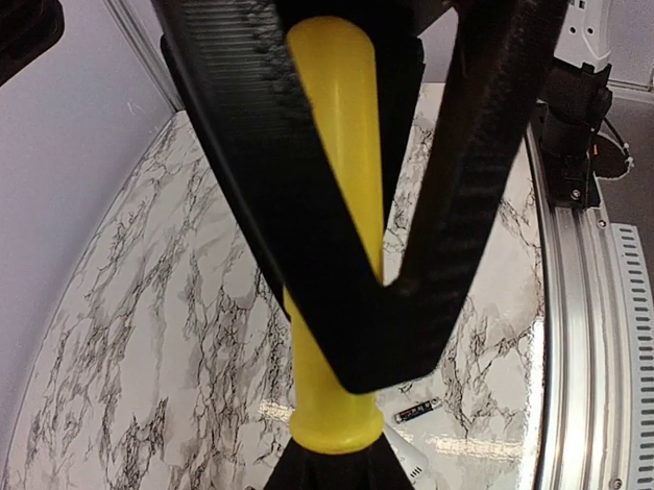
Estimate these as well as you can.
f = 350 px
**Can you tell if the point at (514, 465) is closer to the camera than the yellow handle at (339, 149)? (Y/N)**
N

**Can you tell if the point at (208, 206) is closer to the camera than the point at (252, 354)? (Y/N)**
N

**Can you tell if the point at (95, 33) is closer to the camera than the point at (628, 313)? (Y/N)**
N

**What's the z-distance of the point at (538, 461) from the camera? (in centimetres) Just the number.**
22

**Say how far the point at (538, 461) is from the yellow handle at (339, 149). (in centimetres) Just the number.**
31

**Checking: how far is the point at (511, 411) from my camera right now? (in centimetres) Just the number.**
25

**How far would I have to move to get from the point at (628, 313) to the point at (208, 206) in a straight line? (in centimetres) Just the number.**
55

